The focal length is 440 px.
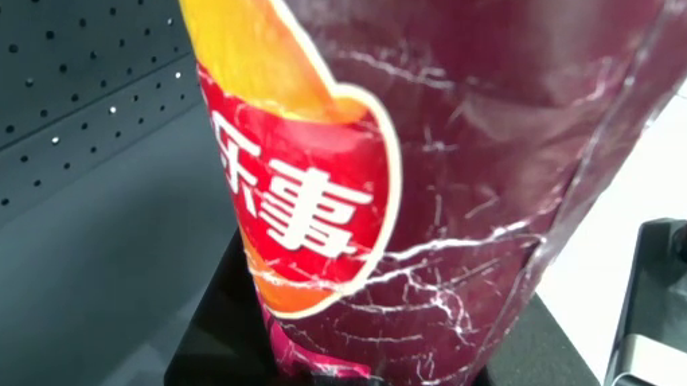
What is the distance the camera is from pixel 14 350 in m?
0.241

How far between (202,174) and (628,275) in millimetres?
499

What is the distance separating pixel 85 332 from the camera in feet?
0.845

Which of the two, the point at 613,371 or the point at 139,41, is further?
the point at 613,371

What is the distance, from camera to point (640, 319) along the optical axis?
479mm

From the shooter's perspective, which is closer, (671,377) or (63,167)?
(63,167)

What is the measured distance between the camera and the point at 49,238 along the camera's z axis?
11.58 inches

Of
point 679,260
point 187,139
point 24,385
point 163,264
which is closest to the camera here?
point 24,385

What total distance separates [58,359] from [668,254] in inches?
24.65

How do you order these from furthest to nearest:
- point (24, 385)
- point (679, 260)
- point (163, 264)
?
point (679, 260), point (163, 264), point (24, 385)

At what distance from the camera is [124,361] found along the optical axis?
25.2 cm

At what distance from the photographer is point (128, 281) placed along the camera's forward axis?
0.287 metres

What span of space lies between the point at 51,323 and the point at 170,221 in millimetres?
103

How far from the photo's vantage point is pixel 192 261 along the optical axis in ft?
1.010

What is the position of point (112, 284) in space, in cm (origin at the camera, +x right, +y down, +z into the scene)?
(-15.3, 6.1, 28.3)

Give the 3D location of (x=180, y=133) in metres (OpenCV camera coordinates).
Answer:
(-0.149, -0.054, 0.395)

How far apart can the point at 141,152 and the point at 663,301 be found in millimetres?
557

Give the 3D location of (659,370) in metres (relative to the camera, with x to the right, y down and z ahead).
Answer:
(0.300, 0.169, 0.432)

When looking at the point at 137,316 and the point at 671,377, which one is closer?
the point at 137,316

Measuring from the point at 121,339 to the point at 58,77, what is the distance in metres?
0.181

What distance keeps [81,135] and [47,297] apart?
0.124m

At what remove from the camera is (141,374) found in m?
0.247

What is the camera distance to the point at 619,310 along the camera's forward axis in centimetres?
49.7
